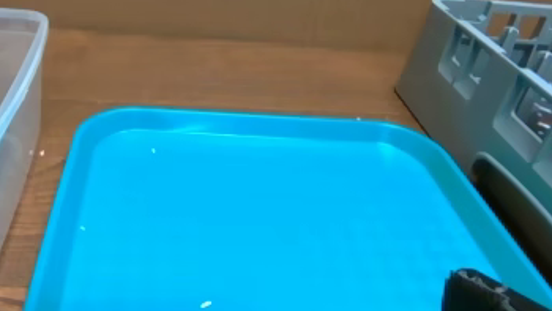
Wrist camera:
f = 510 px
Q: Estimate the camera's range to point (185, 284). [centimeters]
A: 30.1 cm
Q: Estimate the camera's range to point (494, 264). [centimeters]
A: 36.5 cm
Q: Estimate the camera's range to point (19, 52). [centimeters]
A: 35.3 cm
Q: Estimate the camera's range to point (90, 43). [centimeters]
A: 54.5 cm
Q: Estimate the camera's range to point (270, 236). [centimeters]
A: 34.8 cm
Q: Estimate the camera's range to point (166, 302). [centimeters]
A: 28.9 cm
